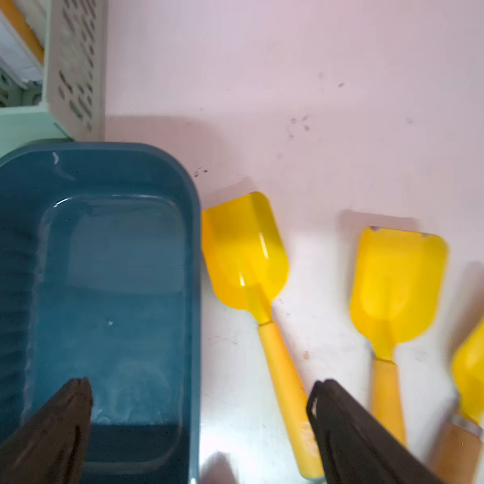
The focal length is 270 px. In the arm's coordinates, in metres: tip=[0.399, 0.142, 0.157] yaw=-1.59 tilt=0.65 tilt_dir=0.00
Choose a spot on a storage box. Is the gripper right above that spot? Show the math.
Storage box: at (1, 260)
Spot straight below the gripper: (212, 337)
Error right in the picture: about -0.180 m
Error up in the picture: about 0.061 m
Picture right, in the arm's axes = (cos(yaw), sin(yaw)) = (cos(-1.59), sin(-1.59)) = (-0.019, -1.000)
Picture up, in the arm's axes = (-sin(yaw), cos(yaw)) = (1.000, -0.019)
Move = error right * picture right + error up * picture up = -0.180 * (-0.019, -1.000) + 0.061 * (1.000, -0.019) = (0.064, 0.179) m
New position = tip + move = (0.399, 0.142) + (0.064, 0.179) = (0.463, 0.321) m
Length of the move = sqrt(0.064^2 + 0.179^2) = 0.190 m
Lined up (within 0.02 m)? 0.190 >= 0.02, so no
